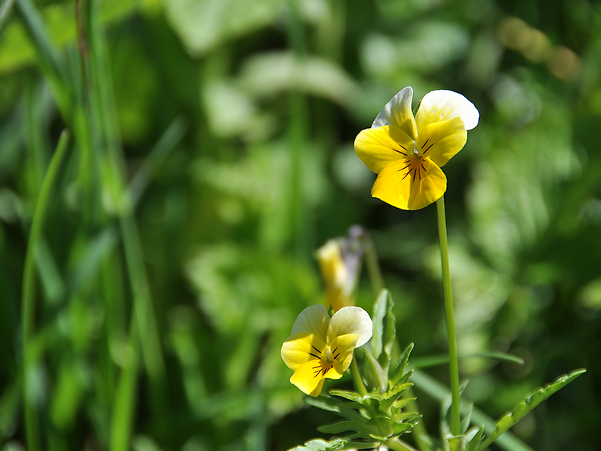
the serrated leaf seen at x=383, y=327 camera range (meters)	0.16
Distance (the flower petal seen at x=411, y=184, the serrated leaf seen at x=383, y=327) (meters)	0.03
